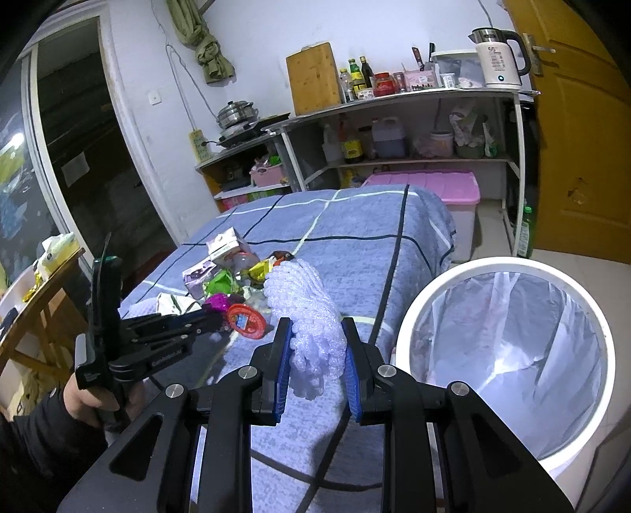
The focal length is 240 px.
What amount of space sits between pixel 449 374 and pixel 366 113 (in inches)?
48.58

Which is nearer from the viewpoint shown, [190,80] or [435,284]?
[435,284]

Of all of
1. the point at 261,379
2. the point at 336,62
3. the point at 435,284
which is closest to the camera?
the point at 261,379

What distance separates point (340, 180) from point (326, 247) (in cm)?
115.7

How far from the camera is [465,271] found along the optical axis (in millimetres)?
237

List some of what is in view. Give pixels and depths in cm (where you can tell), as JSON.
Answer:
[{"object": "white foam fruit net", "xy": [305, 311]}, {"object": "white lined trash bin", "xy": [508, 351], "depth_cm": 25.4}]

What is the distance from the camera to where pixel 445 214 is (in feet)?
1.545

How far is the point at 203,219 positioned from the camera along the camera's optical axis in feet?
4.863

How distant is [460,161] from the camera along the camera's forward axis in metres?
0.903

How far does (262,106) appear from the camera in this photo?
54.81 inches

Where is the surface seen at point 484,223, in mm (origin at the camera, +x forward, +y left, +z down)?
(1081, -936, -235)

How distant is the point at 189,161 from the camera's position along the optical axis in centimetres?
131.7

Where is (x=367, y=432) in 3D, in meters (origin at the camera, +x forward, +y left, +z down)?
(0.151, -0.041, 0.127)

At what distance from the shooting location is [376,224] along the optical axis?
1.228 feet

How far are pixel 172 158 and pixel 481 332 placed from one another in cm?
165.3

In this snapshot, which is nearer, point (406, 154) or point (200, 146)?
point (406, 154)

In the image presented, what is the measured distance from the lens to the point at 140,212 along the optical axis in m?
2.705

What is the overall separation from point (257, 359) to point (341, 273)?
0.220 m
